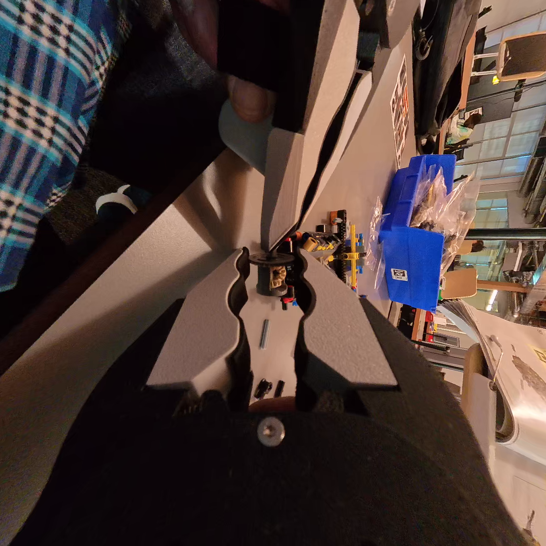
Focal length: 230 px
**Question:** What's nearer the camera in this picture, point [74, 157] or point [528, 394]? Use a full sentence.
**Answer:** Of point [528, 394] and point [74, 157], the one nearer the lens is point [74, 157].

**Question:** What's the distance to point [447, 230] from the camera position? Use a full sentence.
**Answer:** From the viewpoint of this photo, point [447, 230] is 40.8 cm away.

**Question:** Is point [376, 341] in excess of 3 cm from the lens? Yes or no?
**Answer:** Yes

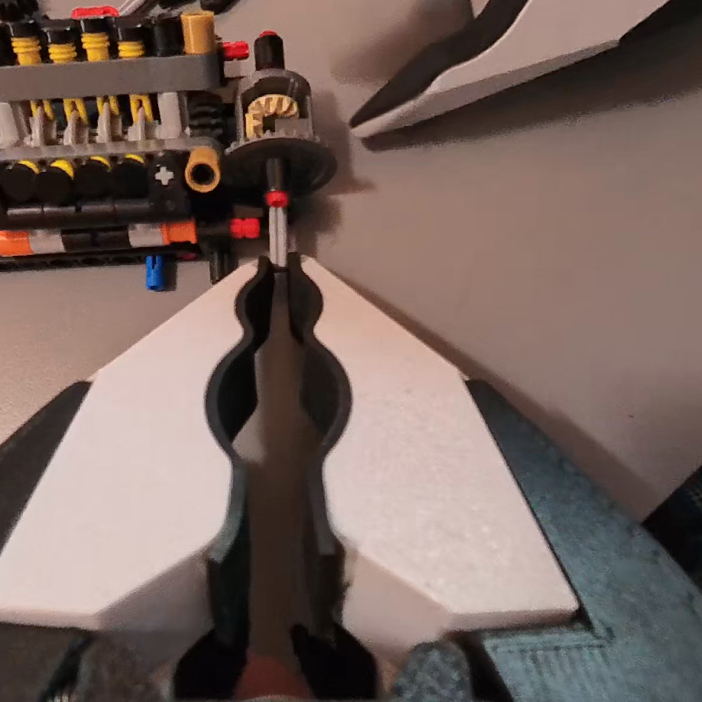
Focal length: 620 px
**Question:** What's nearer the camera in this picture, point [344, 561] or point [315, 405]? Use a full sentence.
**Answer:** Of point [315, 405] and point [344, 561], the one nearer the lens is point [344, 561].

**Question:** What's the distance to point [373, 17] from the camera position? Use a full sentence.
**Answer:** From the viewpoint of this photo, point [373, 17] is 17.8 cm away.

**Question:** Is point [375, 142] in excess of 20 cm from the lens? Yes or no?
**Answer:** No

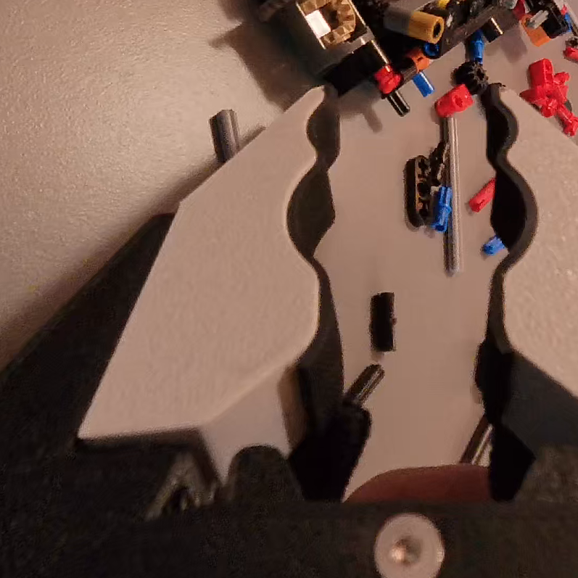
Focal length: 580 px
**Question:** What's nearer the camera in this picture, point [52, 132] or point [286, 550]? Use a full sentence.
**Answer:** Of point [286, 550] and point [52, 132], the one nearer the lens is point [286, 550].

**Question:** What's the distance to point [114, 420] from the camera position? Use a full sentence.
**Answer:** From the viewpoint of this photo, point [114, 420] is 7.4 cm away.

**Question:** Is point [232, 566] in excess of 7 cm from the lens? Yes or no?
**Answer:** No

